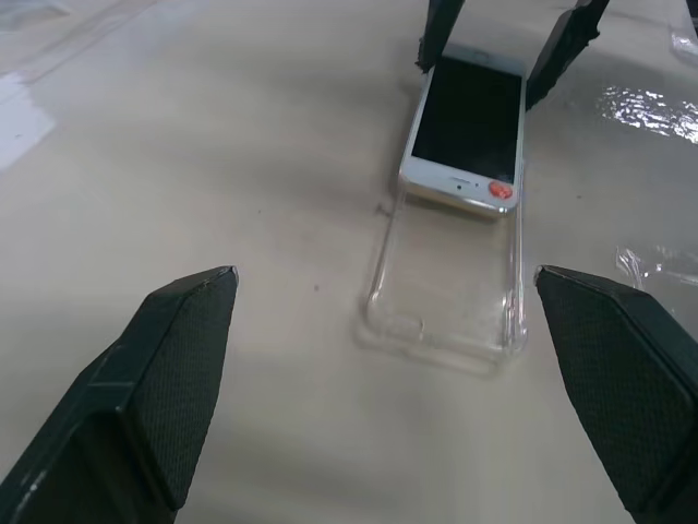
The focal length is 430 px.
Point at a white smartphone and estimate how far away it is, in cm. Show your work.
Position in the image: (461, 161)
Opposite edges: (416, 113), (521, 143)
Apparent size = √((521 − 416)² + (143 − 113)²) = 109 px
True size ≈ 5.4 cm
Depth = focal length × true size ÷ apparent size = 430 × 5.4 ÷ 109 = 21.3 cm
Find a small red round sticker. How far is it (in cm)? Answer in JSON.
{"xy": [503, 191], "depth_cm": 19.5}
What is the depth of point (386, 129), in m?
0.23
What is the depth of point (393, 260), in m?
0.18
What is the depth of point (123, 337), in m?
0.07
